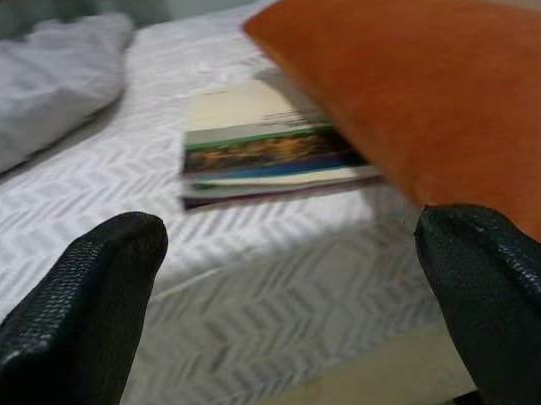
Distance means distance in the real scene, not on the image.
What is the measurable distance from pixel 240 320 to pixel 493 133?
0.755 ft

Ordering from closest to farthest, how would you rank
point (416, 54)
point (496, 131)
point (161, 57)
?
point (496, 131) < point (416, 54) < point (161, 57)

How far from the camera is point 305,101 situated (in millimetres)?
491

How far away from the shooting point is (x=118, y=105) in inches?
23.06

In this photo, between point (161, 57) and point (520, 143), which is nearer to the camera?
point (520, 143)

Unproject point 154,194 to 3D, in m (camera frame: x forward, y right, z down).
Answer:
(0.364, -0.105, -0.007)

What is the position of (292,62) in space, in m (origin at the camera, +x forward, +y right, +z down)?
(0.432, 0.024, -0.150)

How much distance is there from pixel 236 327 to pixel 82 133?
33.1 cm

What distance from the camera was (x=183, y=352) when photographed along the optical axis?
1.085ft

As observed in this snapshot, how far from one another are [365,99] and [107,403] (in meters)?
0.282

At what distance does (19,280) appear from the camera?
1.031 feet

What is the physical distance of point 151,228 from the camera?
0.094 meters

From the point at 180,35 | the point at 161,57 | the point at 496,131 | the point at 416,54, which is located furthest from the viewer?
the point at 180,35

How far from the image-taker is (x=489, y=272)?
0.234ft

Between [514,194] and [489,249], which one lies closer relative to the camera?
[489,249]

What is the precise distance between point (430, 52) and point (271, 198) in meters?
0.172

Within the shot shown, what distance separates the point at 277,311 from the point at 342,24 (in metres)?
0.285

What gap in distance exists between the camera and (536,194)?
20.7 cm

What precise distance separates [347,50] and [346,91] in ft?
0.182

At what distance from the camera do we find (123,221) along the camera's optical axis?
89 millimetres

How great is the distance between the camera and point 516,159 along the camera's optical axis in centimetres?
22.3

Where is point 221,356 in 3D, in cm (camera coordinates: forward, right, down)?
(34.4, -4.2, 13.0)

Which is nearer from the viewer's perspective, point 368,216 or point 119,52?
point 368,216
